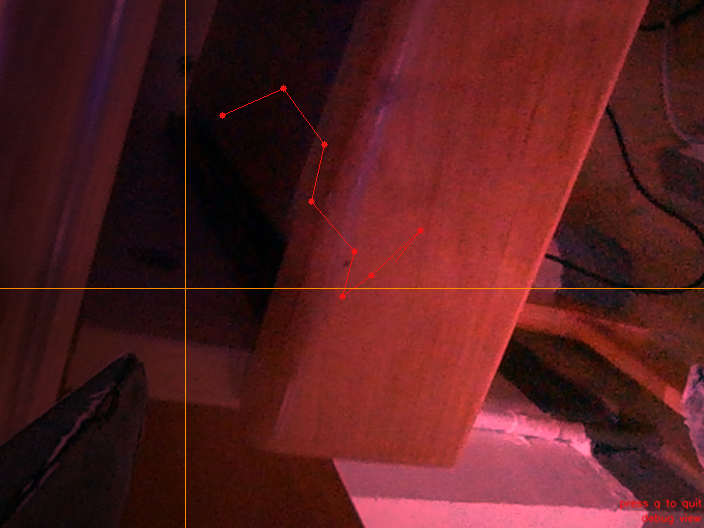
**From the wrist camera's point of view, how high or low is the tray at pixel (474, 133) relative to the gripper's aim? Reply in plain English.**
In the gripper's frame, the tray at pixel (474, 133) sits relative to its pointing line, up or down, at 2.5cm up.

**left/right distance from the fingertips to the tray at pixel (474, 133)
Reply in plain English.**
The arm's lateral step to align the jaws with the tray at pixel (474, 133) is 1.3cm right.

